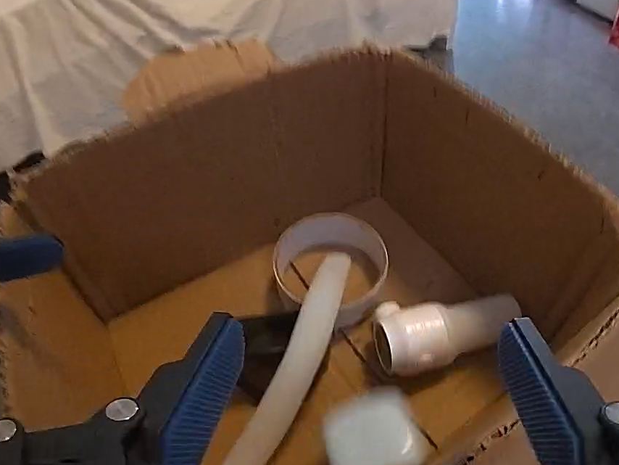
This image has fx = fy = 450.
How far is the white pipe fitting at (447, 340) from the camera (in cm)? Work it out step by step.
Actual span ≈ 3.9 cm
Edges: (445, 304), (450, 365)
Span in pixels = √((450 − 445)² + (365 − 304)²) = 61 px
Distance from the camera = focal length × actual span ÷ span in pixels = 450 × 3.9 ÷ 61 = 28.8 cm
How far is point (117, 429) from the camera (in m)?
0.065
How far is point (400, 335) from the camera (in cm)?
26.1
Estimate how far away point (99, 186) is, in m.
0.236
